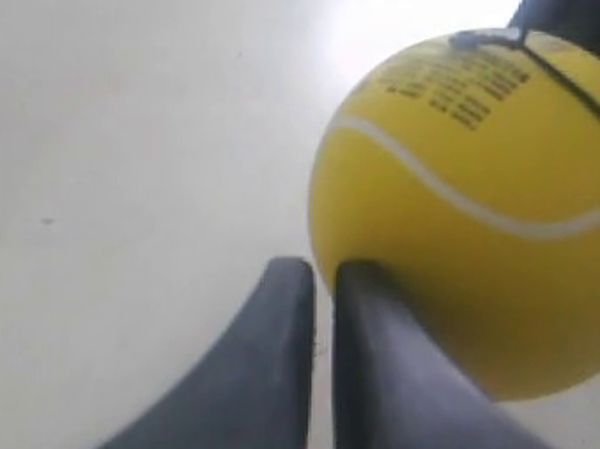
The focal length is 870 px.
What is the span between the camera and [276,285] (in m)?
0.106

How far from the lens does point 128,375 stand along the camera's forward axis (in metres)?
0.316

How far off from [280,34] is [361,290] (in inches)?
17.28

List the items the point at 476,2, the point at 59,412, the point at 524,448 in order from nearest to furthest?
the point at 524,448, the point at 59,412, the point at 476,2

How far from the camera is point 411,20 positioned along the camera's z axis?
563mm

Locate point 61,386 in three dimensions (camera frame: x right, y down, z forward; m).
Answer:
(-0.081, 0.054, 0.310)

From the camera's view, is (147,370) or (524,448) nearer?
(524,448)

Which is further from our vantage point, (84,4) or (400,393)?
(84,4)

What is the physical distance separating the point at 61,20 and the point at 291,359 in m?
0.460

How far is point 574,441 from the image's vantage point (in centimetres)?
31.5

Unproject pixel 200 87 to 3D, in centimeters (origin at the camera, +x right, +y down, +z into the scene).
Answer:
(-5.4, -7.4, 46.8)

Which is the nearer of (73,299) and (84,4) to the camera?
(73,299)

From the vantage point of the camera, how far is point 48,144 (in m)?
0.413

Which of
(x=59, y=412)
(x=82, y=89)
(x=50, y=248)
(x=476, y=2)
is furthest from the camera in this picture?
(x=476, y=2)

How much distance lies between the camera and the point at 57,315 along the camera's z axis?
0.333 meters

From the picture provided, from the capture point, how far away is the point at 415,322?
0.098m

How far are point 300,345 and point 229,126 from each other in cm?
35.5

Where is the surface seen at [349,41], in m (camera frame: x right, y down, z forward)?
(0.031, -0.113, 0.530)

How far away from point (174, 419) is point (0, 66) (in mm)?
423

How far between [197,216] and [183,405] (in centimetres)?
30.7

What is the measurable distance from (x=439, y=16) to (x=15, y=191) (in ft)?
1.027

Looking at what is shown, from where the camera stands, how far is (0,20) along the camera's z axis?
0.500 metres

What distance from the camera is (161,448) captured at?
0.072 metres
